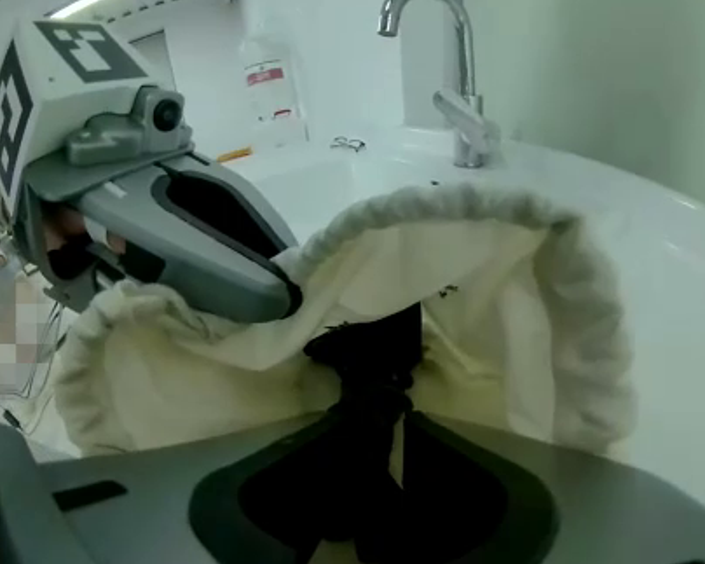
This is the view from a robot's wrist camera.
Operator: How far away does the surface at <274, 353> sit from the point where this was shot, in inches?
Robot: 5.1in.
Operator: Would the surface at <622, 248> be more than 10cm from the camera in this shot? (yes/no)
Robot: Yes.
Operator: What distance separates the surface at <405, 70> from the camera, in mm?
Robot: 489mm.
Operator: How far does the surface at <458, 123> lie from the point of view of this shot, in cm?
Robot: 29.0cm.
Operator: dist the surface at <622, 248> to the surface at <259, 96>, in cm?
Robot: 161.2cm.
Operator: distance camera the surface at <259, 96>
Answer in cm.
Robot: 122.6cm.
